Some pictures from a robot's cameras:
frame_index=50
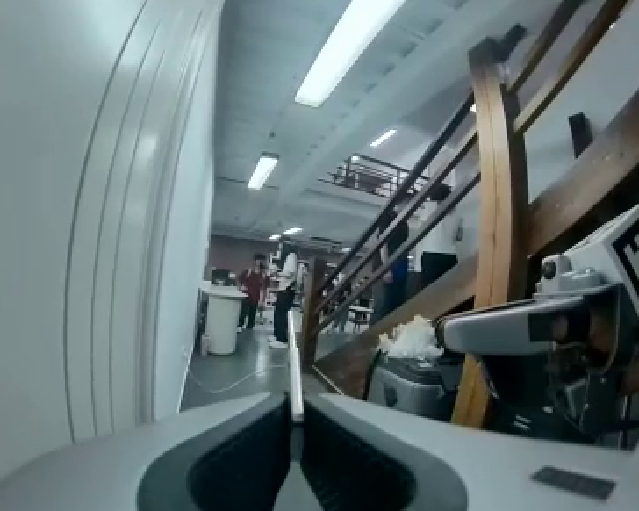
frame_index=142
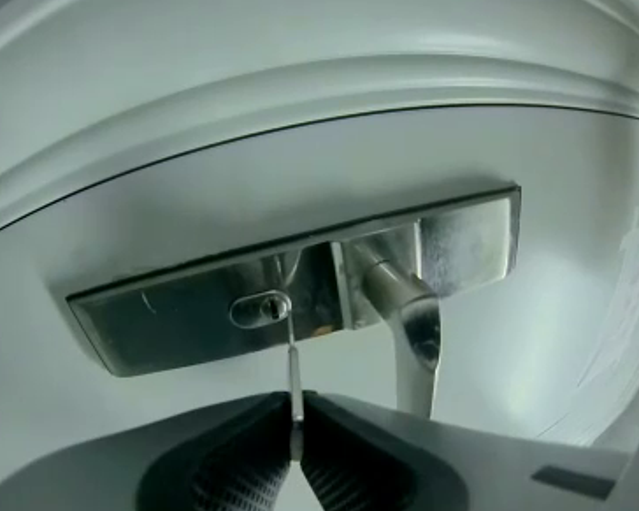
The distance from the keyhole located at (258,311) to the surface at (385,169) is 0.1 m.
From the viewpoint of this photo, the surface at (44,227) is 0.1 m away.
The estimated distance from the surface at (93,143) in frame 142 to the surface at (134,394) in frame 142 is 0.2 m.
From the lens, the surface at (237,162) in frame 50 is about 3.4 m away.
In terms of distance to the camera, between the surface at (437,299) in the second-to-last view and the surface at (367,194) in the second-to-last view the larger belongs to the surface at (367,194) in the second-to-last view.
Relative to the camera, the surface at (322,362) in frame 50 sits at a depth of 2.6 m.
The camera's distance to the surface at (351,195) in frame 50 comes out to 4.5 m.
